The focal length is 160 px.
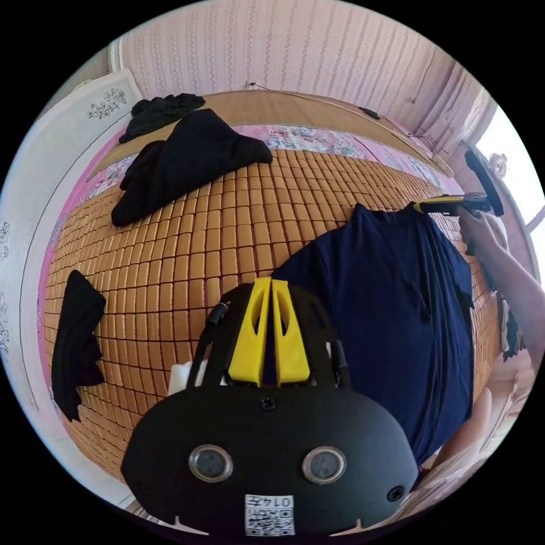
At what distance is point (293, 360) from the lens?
0.07m

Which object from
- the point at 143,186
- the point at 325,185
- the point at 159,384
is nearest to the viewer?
the point at 159,384

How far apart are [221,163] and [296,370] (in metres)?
0.40

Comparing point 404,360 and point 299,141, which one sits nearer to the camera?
point 404,360

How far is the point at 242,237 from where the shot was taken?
0.28 metres

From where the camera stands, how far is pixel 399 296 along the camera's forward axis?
261 millimetres

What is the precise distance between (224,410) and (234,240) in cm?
26.2

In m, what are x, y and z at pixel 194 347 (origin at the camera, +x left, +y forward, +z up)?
(0.121, 0.211, -0.104)

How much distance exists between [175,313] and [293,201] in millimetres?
310

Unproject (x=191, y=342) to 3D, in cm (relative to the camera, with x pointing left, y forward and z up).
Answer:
(12.8, 21.4, -9.8)

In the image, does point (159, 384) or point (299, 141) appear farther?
point (299, 141)

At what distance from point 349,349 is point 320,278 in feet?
0.41

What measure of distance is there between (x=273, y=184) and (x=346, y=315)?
0.31 meters

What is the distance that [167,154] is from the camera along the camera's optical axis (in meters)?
0.22

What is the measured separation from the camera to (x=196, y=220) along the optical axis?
28.4cm

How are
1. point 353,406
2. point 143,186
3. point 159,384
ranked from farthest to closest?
point 143,186, point 159,384, point 353,406

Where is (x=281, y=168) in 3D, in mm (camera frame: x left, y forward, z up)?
(-18, 358, 286)

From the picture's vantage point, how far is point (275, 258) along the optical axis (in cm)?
26.6

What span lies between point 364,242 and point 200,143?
1.329 ft

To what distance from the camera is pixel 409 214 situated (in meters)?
0.33

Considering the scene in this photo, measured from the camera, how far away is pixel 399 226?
0.32 metres

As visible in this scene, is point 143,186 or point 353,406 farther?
point 143,186

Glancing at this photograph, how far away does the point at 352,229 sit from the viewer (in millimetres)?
290
